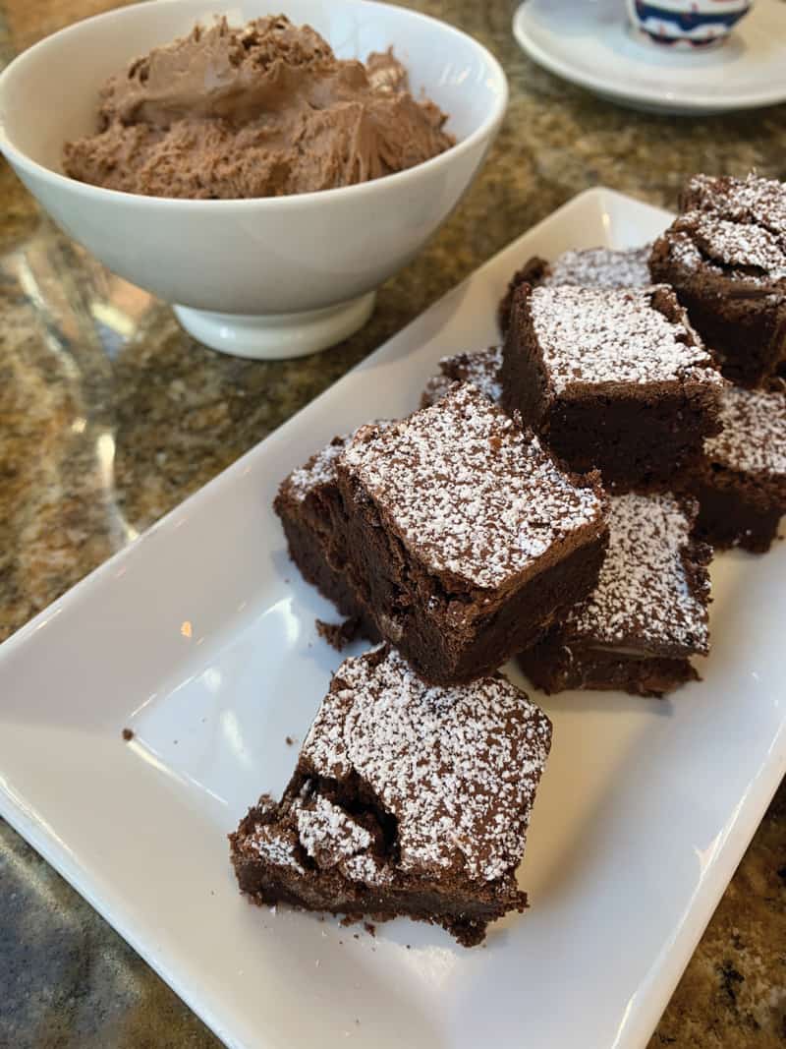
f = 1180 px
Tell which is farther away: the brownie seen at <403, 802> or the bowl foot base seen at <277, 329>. the bowl foot base
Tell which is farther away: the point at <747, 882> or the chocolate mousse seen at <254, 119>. the chocolate mousse seen at <254, 119>
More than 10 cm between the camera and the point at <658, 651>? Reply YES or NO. YES
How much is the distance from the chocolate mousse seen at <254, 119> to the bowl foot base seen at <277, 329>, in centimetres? approx. 5.8 cm
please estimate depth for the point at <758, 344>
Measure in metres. approx. 0.285 m
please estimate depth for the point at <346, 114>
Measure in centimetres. approx. 28.5 cm
